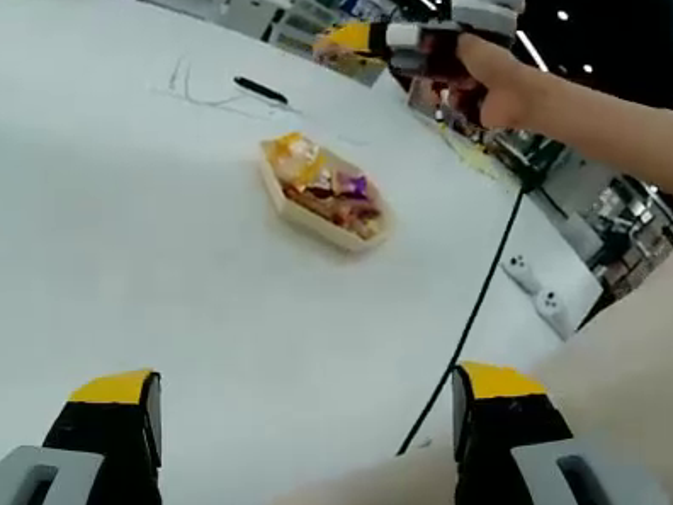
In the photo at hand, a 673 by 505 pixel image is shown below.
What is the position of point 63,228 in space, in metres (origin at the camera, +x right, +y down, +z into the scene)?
(-0.222, -0.012, 0.234)

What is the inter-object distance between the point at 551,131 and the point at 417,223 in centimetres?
37.8

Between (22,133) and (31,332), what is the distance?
0.23 metres

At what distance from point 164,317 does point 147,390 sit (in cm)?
17.7

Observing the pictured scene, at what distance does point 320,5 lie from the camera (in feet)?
8.72

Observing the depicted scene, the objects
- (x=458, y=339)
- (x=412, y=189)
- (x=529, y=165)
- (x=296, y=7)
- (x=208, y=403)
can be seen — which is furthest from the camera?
(x=296, y=7)

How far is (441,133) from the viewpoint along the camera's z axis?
5.027ft

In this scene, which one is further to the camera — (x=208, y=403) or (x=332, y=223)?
(x=332, y=223)

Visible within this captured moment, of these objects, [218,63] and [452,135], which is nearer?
[218,63]

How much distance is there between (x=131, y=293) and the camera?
9.54 inches

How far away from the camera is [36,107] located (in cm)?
28.3

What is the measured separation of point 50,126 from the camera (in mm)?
284

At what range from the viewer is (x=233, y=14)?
2342 mm

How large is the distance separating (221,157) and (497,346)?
0.48m

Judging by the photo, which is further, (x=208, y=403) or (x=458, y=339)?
(x=458, y=339)

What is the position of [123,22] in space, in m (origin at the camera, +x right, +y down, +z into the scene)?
(-0.468, -0.498, 0.573)

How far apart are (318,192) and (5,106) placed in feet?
1.36

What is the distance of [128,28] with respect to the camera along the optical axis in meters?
0.57

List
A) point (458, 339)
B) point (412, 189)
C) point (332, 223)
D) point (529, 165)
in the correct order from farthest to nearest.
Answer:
point (529, 165), point (412, 189), point (458, 339), point (332, 223)

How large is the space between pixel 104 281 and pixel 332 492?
23.2cm

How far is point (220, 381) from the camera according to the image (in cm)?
24.1

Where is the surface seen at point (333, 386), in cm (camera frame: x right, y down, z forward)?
(0.0, 11.6, 29.7)

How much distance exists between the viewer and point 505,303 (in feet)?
2.03
